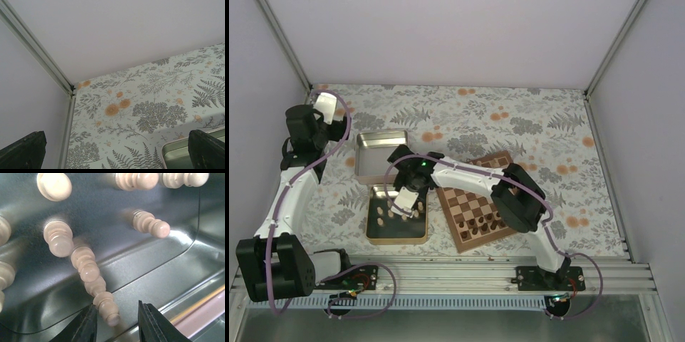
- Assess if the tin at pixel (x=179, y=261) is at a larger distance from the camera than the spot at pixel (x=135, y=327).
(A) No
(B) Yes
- B
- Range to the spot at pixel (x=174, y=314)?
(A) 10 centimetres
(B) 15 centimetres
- A
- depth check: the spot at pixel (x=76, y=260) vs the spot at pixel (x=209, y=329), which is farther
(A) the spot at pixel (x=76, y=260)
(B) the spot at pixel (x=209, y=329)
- B
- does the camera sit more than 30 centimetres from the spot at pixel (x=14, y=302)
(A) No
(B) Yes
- A
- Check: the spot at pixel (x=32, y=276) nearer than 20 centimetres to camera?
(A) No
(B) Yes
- B
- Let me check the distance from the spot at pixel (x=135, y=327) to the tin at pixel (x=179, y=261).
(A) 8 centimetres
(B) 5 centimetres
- A
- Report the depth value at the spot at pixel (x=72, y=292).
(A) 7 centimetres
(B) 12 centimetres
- B
